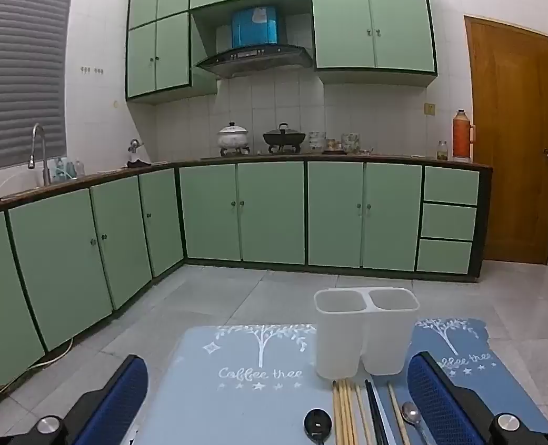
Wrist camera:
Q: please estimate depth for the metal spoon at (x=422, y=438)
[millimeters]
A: 305 millimeters or so.
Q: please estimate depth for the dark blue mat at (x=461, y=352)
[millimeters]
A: 466 millimeters or so.
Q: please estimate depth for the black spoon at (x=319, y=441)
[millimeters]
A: 316 millimeters or so.
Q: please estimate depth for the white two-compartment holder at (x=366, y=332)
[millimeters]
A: 419 millimeters or so.
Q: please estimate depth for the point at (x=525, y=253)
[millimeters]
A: 2148 millimeters or so.
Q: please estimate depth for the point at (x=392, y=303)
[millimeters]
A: 464 millimeters or so.
